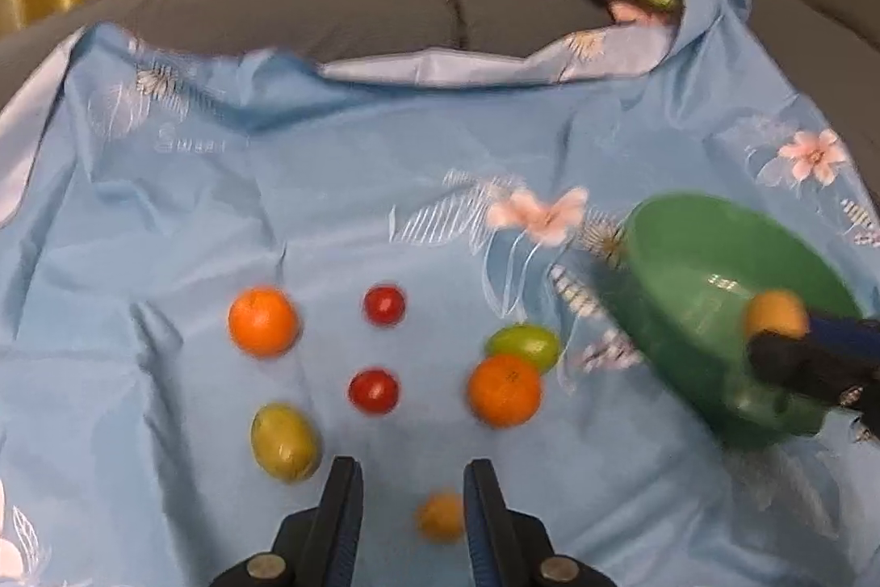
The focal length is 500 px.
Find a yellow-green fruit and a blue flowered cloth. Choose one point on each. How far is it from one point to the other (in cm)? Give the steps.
Yellow-green fruit: pixel (284, 439), depth: about 24.1 cm
Blue flowered cloth: pixel (55, 446), depth: about 24.6 cm
Offset across the image: about 16.2 cm
Depth offset = 24.6 - 24.1 = 0.5 cm
Distance = sqrt(offset across the image^2 + depth offset^2) = sqrt(16.2^2 + 0.5^2) = 16.2 cm
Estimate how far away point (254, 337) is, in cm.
29.0
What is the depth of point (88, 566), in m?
0.206
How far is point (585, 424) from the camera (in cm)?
28.0
